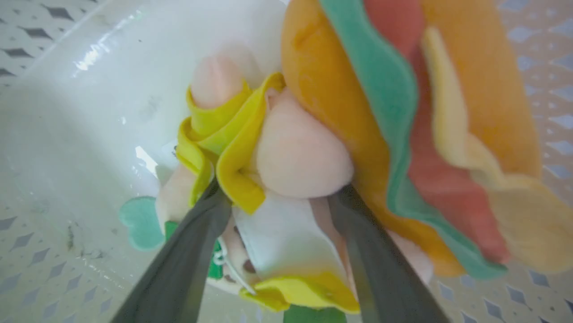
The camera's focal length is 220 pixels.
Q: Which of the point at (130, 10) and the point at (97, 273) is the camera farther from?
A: the point at (97, 273)
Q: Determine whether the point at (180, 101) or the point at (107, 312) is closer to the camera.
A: the point at (180, 101)
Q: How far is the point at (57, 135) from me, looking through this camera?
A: 4.8 inches
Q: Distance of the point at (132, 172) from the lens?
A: 5.3 inches
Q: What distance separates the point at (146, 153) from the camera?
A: 5.1 inches
